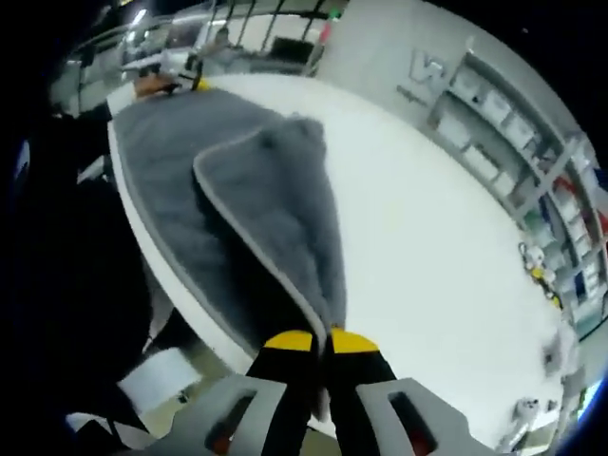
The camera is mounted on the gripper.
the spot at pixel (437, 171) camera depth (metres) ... 0.526
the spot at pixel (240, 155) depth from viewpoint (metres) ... 0.218
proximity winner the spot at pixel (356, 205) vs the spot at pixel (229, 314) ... spot at pixel (229, 314)
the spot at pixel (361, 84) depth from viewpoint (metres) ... 2.171
